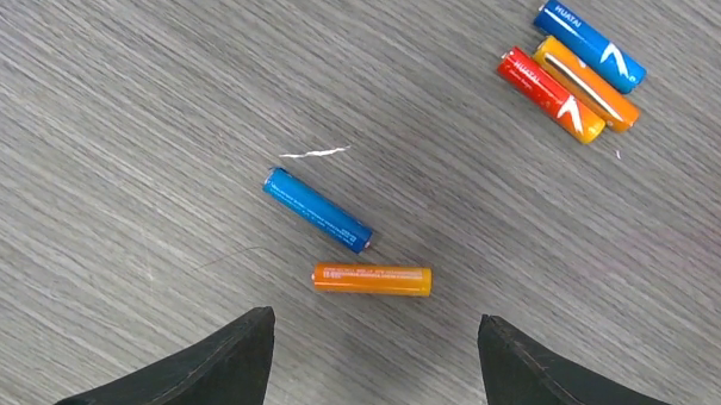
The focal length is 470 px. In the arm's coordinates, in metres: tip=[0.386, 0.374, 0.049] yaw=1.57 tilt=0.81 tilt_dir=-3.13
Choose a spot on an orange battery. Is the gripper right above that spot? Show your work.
Orange battery: pixel (370, 279)
Going straight down, the gripper lands at: (376, 306)
Offset right in the image: about -0.002 m
Offset up in the image: about 0.011 m
Image right, in the arm's axes = (cos(yaw), sin(yaw)) = (cos(1.57), sin(1.57)) = (0.001, 1.000)
Image up, in the arm's axes = (-sin(yaw), cos(yaw)) = (-1.000, 0.001)
Move = offset right * image right + offset up * image up = -0.002 * (0.001, 1.000) + 0.011 * (-1.000, 0.001) = (-0.011, -0.002) m
New position = tip + move = (0.386, 0.374) + (-0.011, -0.002) = (0.375, 0.372) m
Distance to move = sqrt((-0.011)^2 + (-0.002)^2) = 0.011 m
Lined up (within 0.02 m)? 0.011 < 0.02, so yes
